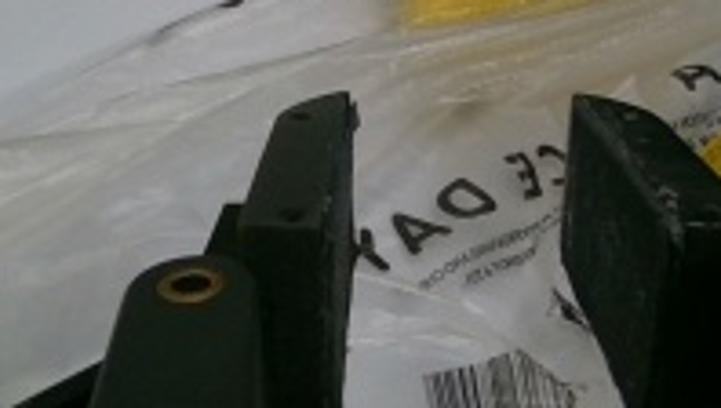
distance camera to the spot at x=402, y=103: 229 millimeters.
spatial distance the small barcode label at x=497, y=402 to the plastic bag at x=67, y=205: 113 millimeters.
lens-to-small barcode label at x=497, y=402 distance: 190 millimeters.
